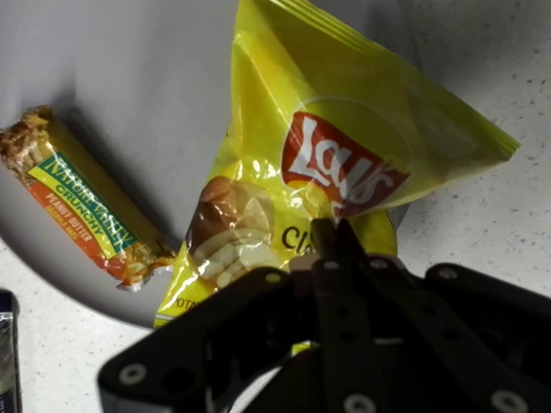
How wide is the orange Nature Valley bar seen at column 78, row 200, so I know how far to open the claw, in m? Looks like 0.041 metres.
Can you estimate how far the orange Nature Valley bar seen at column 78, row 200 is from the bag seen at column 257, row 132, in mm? Roughly 128 millimetres.
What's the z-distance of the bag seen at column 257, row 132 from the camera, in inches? Maybe 6.3 inches.
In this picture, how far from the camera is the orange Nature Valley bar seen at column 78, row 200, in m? Somewhere near 0.236 metres.
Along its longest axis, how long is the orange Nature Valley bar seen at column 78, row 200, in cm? Roughly 11.7 centimetres.
